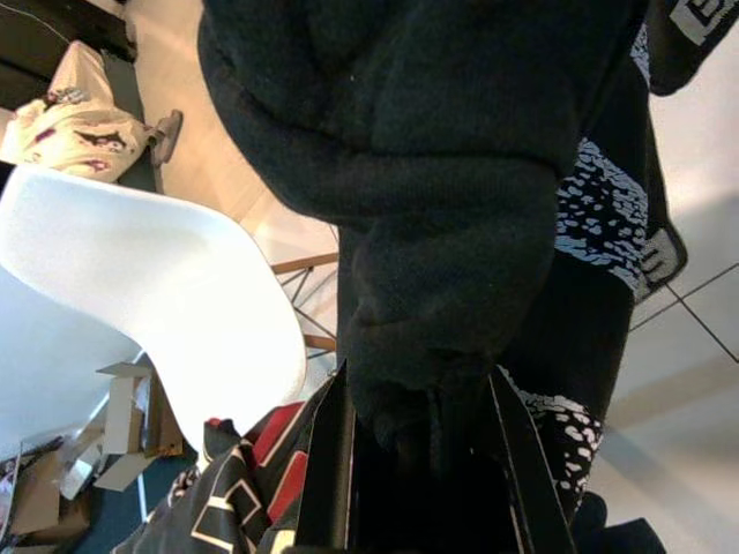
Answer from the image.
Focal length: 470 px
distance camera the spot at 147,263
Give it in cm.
91.9 cm
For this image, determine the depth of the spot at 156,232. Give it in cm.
88.9 cm
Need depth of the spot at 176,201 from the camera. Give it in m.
0.875 m
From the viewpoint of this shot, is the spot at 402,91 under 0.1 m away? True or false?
true
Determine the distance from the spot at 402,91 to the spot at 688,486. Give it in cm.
91.5 cm
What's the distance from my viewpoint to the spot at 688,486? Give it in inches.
29.2 in
